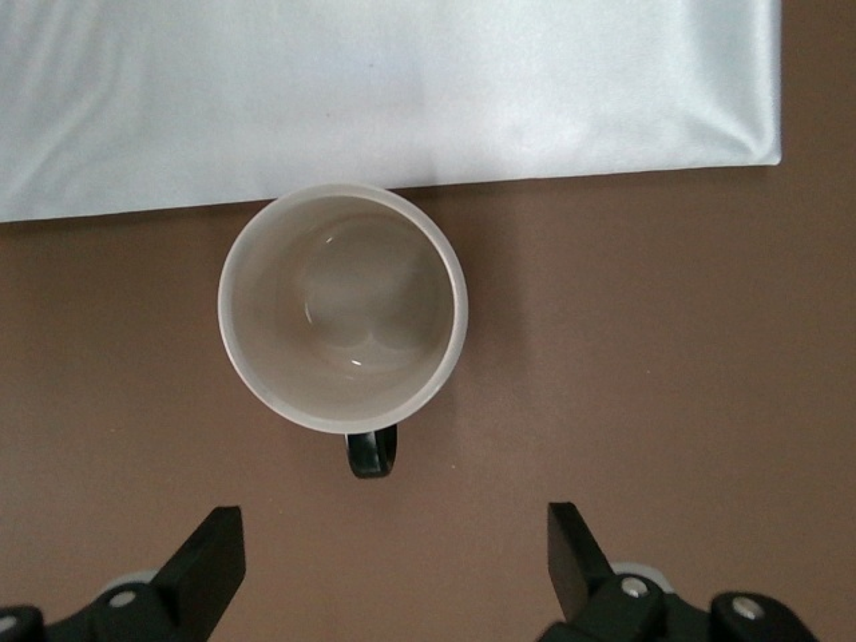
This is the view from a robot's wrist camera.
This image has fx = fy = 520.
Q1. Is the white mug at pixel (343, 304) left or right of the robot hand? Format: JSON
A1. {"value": "left"}

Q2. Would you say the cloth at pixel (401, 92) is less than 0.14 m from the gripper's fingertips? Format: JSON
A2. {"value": false}

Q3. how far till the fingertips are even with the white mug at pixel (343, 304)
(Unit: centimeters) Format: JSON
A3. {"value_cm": 12.3}

